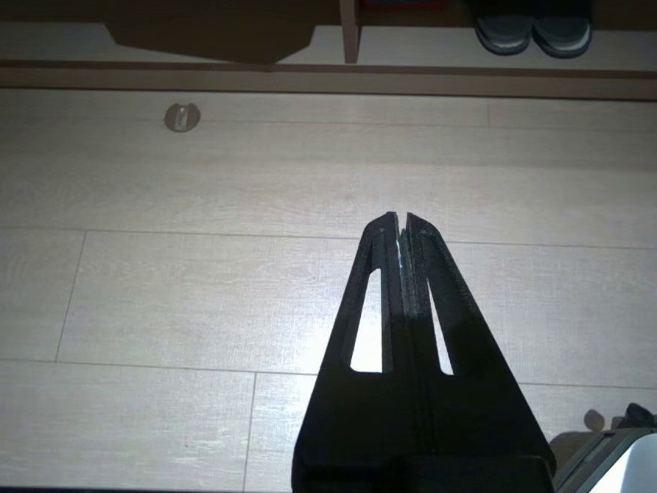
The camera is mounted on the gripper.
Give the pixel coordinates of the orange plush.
no orange plush visible
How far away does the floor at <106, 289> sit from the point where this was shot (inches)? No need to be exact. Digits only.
28
